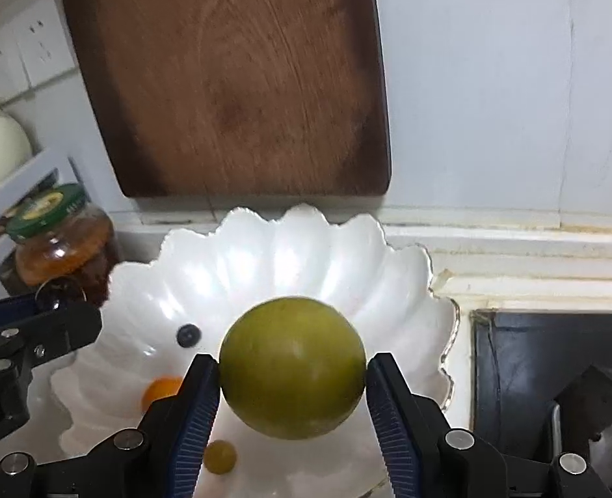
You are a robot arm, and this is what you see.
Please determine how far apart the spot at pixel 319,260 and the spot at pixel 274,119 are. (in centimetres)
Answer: It comes to 12.9 centimetres.
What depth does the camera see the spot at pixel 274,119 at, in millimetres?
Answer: It's 291 millimetres away.
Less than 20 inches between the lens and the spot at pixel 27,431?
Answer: Yes
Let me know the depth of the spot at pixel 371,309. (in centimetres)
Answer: Roughly 31.3 centimetres.
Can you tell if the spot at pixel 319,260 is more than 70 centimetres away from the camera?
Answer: No
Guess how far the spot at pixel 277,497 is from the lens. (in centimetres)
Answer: The depth is 20.4 centimetres.
